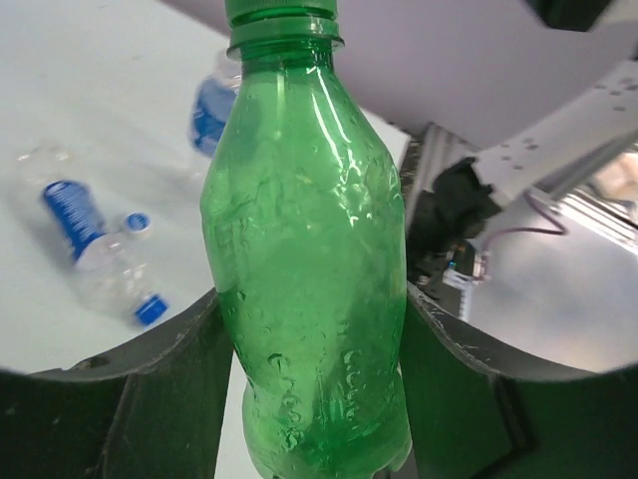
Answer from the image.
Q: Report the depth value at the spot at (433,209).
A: Approximately 22.0 inches.
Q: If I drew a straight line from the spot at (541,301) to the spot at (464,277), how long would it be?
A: roughly 5.8 inches
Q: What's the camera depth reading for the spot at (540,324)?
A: The spot at (540,324) sits about 23.5 inches away.
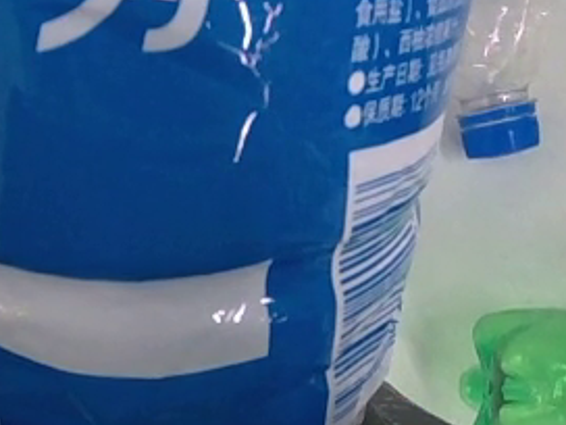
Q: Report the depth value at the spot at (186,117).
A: Approximately 2.7 inches.
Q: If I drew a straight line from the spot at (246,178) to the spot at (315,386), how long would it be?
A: roughly 1.0 inches
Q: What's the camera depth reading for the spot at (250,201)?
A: The spot at (250,201) sits about 2.8 inches away.
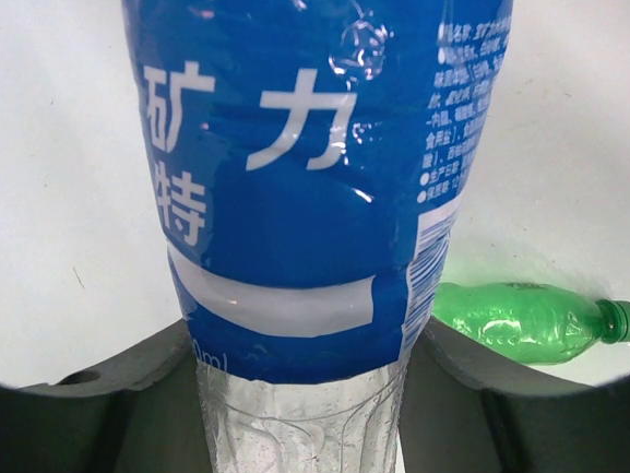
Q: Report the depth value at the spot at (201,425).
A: Approximately 4.1 inches.
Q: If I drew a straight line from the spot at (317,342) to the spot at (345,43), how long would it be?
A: roughly 2.0 inches
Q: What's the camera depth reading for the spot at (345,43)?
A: The spot at (345,43) sits about 2.5 inches away.
